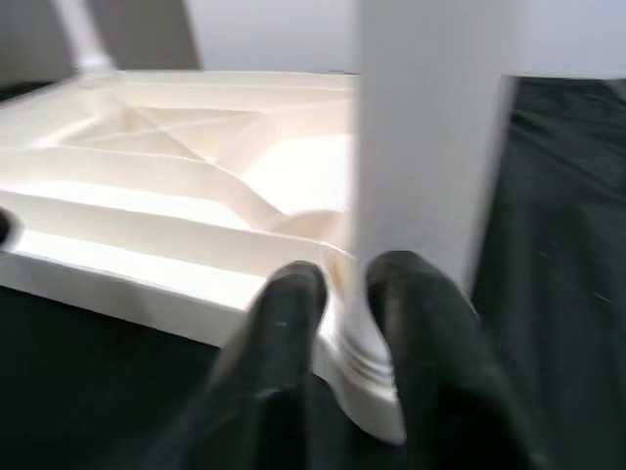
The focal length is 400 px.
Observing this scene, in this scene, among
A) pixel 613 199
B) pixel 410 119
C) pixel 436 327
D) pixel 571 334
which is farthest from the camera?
pixel 613 199

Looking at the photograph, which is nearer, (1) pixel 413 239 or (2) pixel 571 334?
(1) pixel 413 239

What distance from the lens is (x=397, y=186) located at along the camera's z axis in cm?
9.9

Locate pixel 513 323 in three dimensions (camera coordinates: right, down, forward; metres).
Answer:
(0.089, 0.042, 0.175)

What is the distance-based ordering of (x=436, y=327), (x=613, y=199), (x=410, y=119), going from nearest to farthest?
(x=436, y=327), (x=410, y=119), (x=613, y=199)

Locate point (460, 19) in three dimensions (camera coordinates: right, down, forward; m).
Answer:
(0.029, -0.042, 0.078)

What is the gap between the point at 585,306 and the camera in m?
0.18

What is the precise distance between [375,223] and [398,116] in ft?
0.09

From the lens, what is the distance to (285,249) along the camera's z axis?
177 mm

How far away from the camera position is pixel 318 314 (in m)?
0.08

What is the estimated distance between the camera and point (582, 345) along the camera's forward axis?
164 mm

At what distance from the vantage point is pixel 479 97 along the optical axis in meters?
0.09

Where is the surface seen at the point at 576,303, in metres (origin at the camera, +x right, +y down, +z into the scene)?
(0.123, 0.034, 0.184)

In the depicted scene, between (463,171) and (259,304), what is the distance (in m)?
0.06

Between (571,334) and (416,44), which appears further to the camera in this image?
(571,334)

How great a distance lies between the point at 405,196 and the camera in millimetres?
100

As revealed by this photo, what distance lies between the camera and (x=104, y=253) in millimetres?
197

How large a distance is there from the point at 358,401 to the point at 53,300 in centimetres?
17.1

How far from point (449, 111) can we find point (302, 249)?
9.7 centimetres

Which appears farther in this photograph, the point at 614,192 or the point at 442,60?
the point at 614,192

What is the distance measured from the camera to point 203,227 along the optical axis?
19.7cm

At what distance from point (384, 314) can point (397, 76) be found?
52 mm
